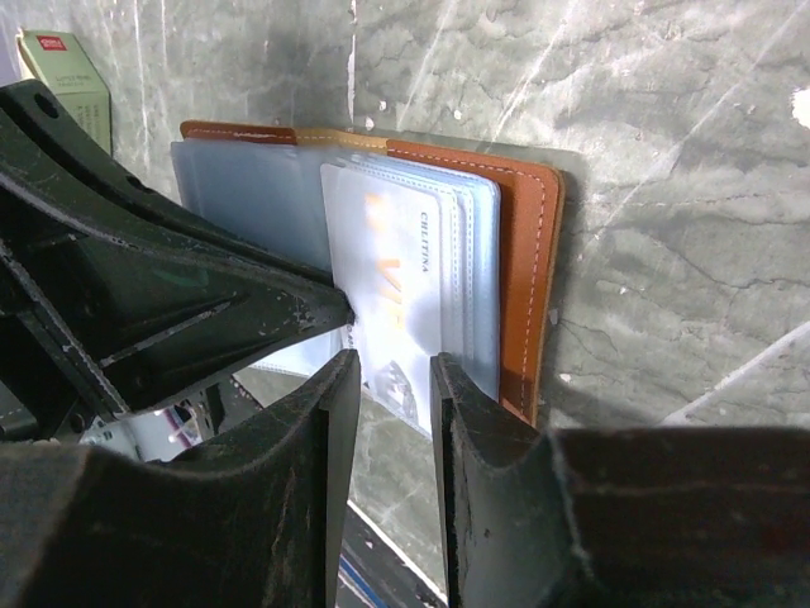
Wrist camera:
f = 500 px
If the wrist turned the camera away from the small box at (63, 76), would it be turning right or left? -> right
Which vertical line of a 3x3 composition grid lies closer to the small box at (63, 76): right or left? -> left
